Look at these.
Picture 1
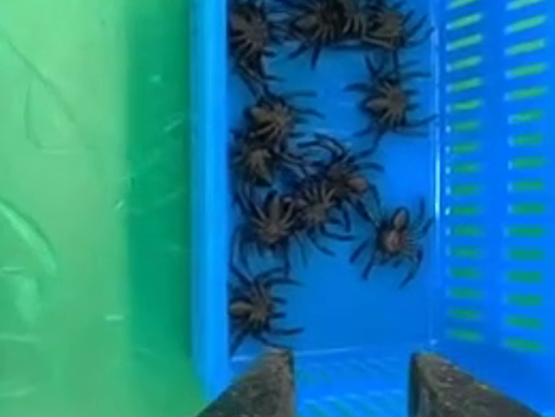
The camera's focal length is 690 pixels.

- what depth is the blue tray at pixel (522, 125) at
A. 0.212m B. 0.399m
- A. 0.212m
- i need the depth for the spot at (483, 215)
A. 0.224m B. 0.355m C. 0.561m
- A. 0.224m
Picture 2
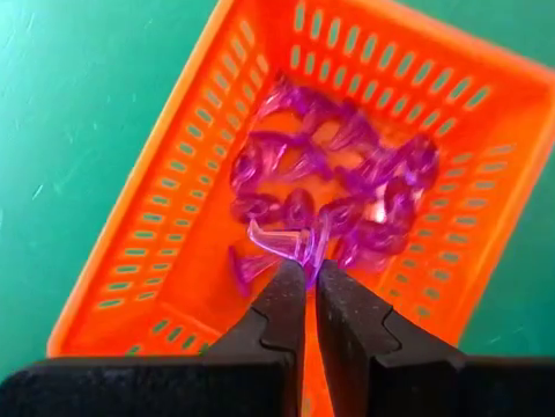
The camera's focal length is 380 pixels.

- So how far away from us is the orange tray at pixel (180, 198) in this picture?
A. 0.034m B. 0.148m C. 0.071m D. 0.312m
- B. 0.148m
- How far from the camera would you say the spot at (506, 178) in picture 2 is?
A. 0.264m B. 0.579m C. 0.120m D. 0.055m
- C. 0.120m
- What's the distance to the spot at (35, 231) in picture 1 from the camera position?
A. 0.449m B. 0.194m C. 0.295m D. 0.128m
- B. 0.194m
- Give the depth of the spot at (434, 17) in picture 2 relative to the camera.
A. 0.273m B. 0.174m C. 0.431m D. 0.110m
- B. 0.174m
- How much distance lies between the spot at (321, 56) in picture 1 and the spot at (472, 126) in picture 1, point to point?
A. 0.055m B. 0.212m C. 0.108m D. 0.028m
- A. 0.055m
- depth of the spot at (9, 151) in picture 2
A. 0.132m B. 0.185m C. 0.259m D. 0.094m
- B. 0.185m
